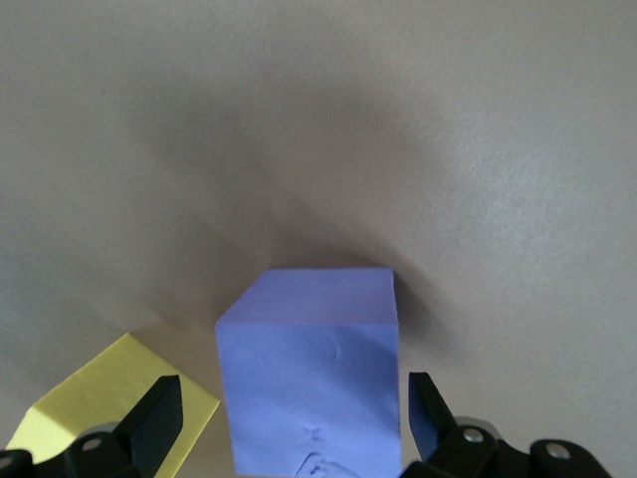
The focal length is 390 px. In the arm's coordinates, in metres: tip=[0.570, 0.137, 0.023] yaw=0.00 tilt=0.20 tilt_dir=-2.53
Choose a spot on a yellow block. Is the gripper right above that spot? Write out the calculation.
Yellow block: pixel (105, 388)
Going straight down, the gripper lands at: (295, 380)
Error right in the image ≈ -0.085 m
Error up in the image ≈ -0.006 m
Image right, in the arm's axes = (cos(yaw), sin(yaw)) = (cos(0.00), sin(0.00)) = (1.000, 0.000)
Image up, in the arm's axes = (-sin(yaw), cos(yaw)) = (0.000, 1.000)
Move = error right × image right + error up × image up = -0.085 × (1.000, 0.000) + (-0.006) × (0.000, 1.000) = (-0.085, -0.006) m
Goal = tip + move = (0.570, 0.137) + (-0.085, -0.006) = (0.485, 0.131) m
Distance to move = √((-0.085)² + (-0.006)²) = 0.085 m
Lined up (within 0.02 m)? 0.085 ≥ 0.02, so no
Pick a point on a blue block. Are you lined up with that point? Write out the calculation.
Blue block: pixel (309, 339)
Going straight down, the gripper lands at: (295, 380)
Error right in the image ≈ 0.012 m
Error up in the image ≈ 0.037 m
Image right, in the arm's axes = (cos(yaw), sin(yaw)) = (cos(0.00), sin(0.00)) = (1.000, 0.000)
Image up, in the arm's axes = (-sin(yaw), cos(yaw)) = (0.000, 1.000)
Move = error right × image right + error up × image up = 0.012 × (1.000, 0.000) + 0.037 × (0.000, 1.000) = (0.012, 0.037) m
Goal = tip + move = (0.570, 0.137) + (0.012, 0.037) = (0.582, 0.174) m
Distance to move = √(0.012² + 0.037²) = 0.039 m
Lined up (within 0.02 m)? 0.039 ≥ 0.02, so no
